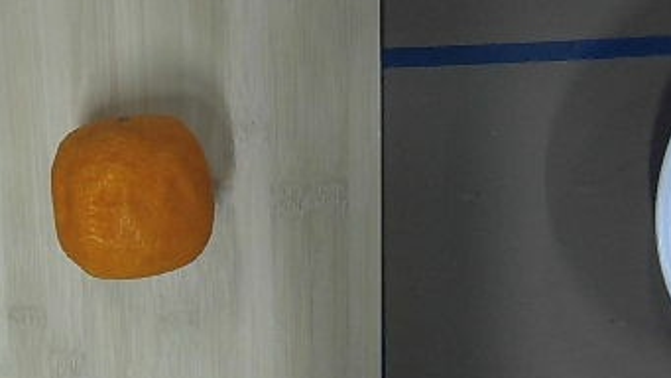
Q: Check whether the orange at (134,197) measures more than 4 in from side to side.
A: no
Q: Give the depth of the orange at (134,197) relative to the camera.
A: approx. 37.9 cm
